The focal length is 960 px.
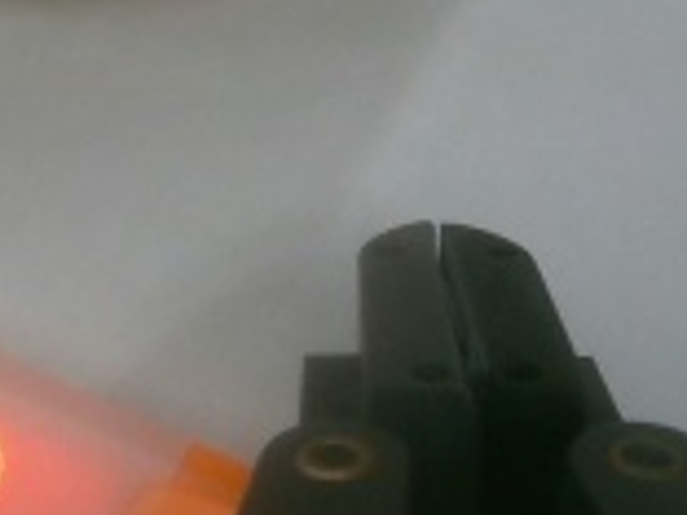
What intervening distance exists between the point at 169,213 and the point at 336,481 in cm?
5.7

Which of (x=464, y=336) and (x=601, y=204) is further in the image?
(x=601, y=204)

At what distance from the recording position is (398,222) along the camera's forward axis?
0.12m

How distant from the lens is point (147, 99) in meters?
0.12

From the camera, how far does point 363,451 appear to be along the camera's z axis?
0.07 m

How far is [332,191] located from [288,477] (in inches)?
2.32

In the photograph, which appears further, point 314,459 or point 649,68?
point 649,68

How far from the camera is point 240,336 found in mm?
111

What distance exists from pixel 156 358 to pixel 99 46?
4.3cm

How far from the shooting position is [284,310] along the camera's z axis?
113 mm

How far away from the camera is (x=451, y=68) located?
13.4cm

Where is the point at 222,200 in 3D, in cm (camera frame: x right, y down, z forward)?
(-1.5, -0.7, 11.8)

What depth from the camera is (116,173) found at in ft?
0.38

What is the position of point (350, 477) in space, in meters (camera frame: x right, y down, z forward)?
(0.000, 0.015, 0.067)

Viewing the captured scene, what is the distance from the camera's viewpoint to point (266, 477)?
6.8 cm

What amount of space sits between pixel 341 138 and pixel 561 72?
0.04 m

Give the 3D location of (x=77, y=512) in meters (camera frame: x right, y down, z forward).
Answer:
(-0.022, 0.021, 0.078)

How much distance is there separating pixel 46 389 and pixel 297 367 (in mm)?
28

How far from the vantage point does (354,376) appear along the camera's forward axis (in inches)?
3.28
